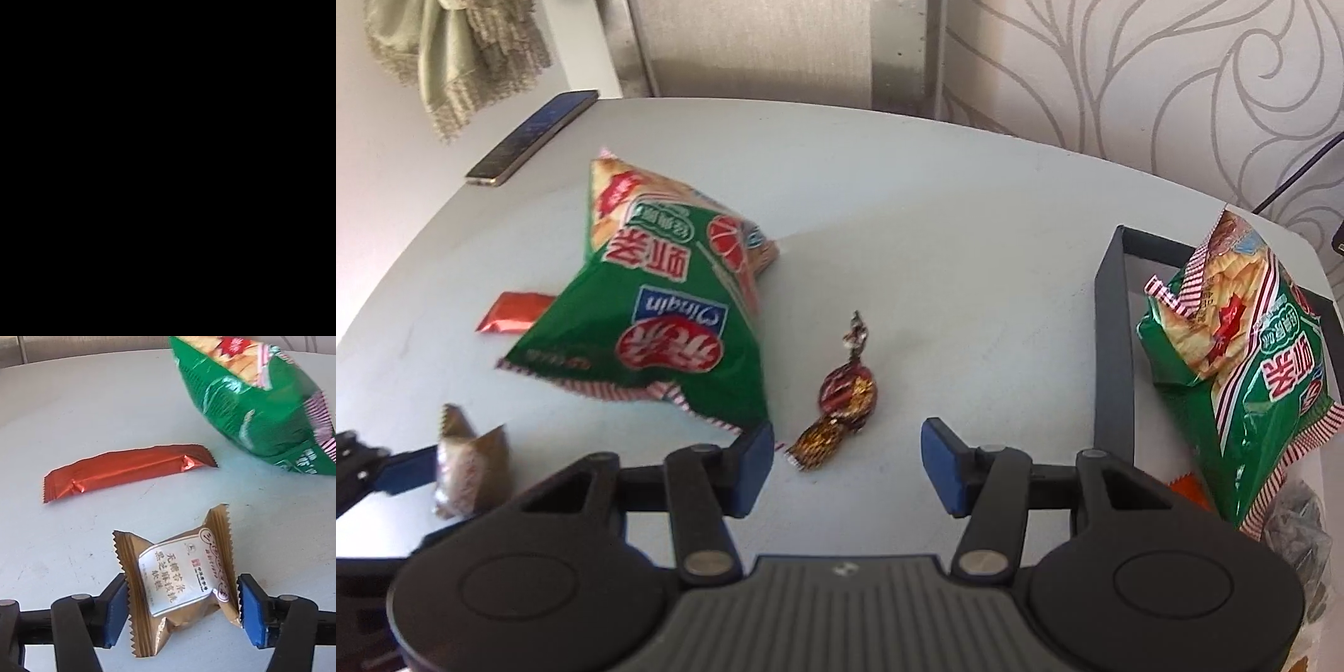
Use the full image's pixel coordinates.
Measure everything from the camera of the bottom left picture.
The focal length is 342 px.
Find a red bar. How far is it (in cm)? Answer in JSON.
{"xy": [126, 466], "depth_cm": 22.3}
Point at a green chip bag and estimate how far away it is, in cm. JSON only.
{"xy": [255, 408], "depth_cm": 18.5}
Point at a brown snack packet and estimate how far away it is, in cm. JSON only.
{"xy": [181, 581], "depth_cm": 13.6}
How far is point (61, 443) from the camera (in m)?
0.265
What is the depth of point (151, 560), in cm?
14.2
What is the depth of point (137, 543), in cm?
15.1
